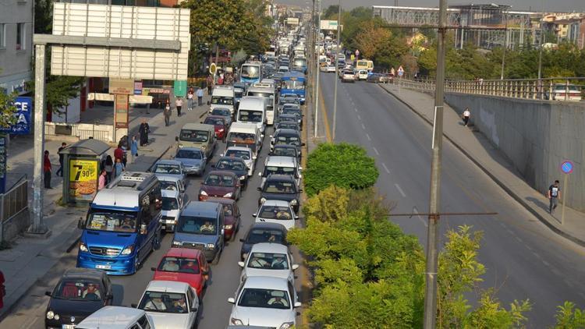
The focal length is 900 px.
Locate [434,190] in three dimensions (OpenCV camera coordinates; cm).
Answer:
(185, 34, 1176)

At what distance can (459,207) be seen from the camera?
123 feet

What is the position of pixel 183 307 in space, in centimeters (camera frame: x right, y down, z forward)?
(-240, 316, 1988)

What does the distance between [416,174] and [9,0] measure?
22211mm

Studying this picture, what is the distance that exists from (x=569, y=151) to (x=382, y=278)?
23387mm

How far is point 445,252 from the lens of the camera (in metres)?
14.0

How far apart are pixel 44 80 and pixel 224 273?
28.5 feet

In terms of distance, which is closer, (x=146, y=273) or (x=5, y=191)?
(x=146, y=273)

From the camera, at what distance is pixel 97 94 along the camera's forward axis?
48.9 meters

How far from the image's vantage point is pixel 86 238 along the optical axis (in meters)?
25.0

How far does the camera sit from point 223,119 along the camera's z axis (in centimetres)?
5409

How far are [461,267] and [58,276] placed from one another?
48.5 feet

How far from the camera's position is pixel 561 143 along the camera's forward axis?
3944 centimetres

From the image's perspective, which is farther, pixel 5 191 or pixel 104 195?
pixel 5 191

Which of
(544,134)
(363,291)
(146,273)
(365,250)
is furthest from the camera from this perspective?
(544,134)

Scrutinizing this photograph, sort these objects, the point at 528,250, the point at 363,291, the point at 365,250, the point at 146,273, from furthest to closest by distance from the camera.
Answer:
1. the point at 528,250
2. the point at 146,273
3. the point at 365,250
4. the point at 363,291

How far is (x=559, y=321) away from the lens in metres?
12.0

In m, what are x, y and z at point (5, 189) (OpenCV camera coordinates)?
(-9.77, 0.86, 30.62)

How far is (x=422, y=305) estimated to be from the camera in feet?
44.5

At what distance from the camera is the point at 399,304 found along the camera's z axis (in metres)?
13.5

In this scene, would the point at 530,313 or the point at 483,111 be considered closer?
the point at 530,313

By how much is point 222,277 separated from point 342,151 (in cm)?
960

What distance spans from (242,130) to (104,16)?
54.0ft
